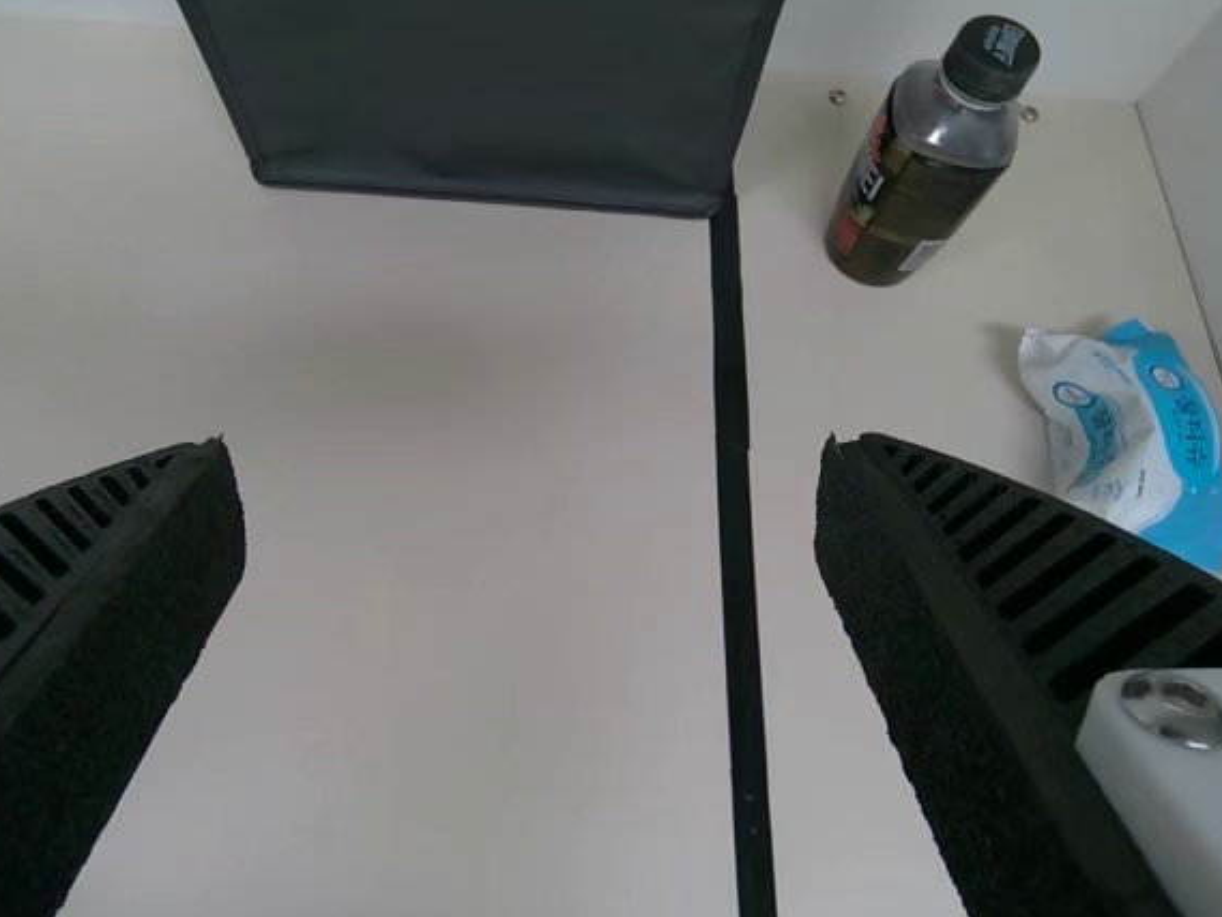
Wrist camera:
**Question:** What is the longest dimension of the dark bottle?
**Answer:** approx. 0.165 metres

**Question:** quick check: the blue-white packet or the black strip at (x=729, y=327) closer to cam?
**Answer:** the blue-white packet

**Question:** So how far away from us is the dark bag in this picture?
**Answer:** approx. 0.429 metres

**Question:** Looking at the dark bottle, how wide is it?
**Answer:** approx. 0.068 metres

